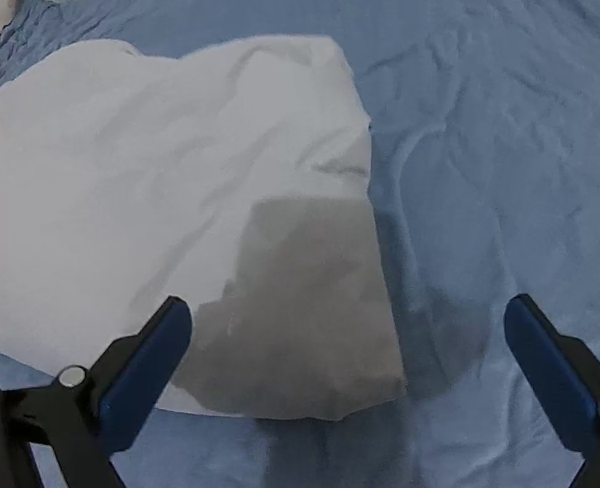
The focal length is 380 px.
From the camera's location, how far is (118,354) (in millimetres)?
83

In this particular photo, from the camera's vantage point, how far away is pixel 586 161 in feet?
0.893

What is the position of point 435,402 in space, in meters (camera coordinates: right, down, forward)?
(0.072, 0.091, 0.190)

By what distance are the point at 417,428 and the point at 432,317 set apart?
0.072 m

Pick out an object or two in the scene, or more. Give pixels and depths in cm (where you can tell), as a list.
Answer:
- garment (149, 200)
- sheet (592, 149): 28.1 cm

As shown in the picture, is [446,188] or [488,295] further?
[446,188]

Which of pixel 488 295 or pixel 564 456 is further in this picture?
pixel 488 295

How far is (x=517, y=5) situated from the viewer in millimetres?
499

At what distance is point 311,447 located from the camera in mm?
190

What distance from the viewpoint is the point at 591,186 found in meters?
0.255

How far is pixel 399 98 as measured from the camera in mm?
376

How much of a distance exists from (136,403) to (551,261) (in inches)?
10.33

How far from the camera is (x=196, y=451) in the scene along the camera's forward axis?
19.8 cm

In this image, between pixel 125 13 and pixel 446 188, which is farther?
pixel 125 13

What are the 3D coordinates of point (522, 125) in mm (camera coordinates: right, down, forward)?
(224, -115, 321)

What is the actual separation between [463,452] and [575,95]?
416mm

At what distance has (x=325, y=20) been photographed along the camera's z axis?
1.771 ft

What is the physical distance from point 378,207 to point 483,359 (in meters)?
0.140
